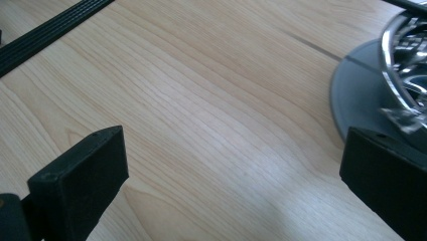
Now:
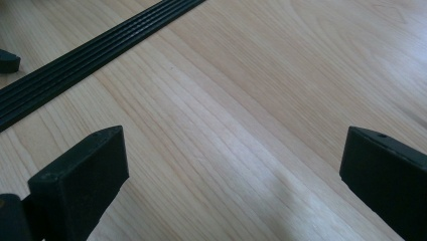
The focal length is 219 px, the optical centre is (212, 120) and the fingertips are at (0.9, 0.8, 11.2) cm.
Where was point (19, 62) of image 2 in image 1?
[1, 37]
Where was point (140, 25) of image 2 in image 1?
[93, 2]
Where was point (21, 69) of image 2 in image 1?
[3, 43]
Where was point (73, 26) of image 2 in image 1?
[41, 10]
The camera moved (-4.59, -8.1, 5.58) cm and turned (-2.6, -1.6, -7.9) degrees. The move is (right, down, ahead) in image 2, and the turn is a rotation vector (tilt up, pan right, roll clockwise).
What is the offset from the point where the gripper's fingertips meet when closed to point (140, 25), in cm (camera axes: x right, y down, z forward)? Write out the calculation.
Same point in image 1: (93, 2)
Lens distortion: small
Without the rotation = (93, 2) rotated by (2.6, 1.6, 7.9) degrees = (116, -25)
Disparity in y = -25 - 25 = -50 px
Pixels from centre = -25 - 120 = -145 px
Depth = (focal length * move down - pixels from centre * move ahead) / disparity = (219 * (-8.1) - (-145) * 5.58) / (-50) = (-1773.9 - (-809.1)) / (-50) = -964.8 / (-50) = 19.3 cm
Right of the camera = (x - centre x) * depth / focal length = (140 - 212) * 19.3 / 219 = -6.3 cm
Down from the camera = (y - centre y) * depth / focal length = (25 - 120) * 19.3 / 219 = -8.4 cm
From the fingertips = (right, down, depth) - fingertips = (-6.3, -8.4, 19.3) - (0.9, 0.8, 11.2) = (-7.2, -9.2, 8.1) cm
Would the fingertips close on that exact spot? no
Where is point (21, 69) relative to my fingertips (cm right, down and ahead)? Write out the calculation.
Same point in image 1: (3, 43)
Lens distortion: small
Without the rotation = (3, 43) rotated by (2.6, 1.6, 7.9) degrees = (23, 6)
Disparity in y = 6 - 69 = -63 px
Pixels from centre = 6 - 120 = -114 px
Depth = (focal length * move down - pixels from centre * move ahead) / disparity = (219 * (-8.1) - (-114) * 5.58) / (-63) = (-1773.9 - (-636.12)) / (-63) = -1137.78 / (-63) = 18.1 cm
Right of the camera: about -16.0 cm
Down from the camera: about -4.2 cm
From the fingertips = (right, down, depth) - fingertips = (-16.0, -4.2, 18.1) - (0.9, 0.8, 11.2) = (-16.9, -5.0, 6.9) cm
Would the fingertips close on that exact spot? no
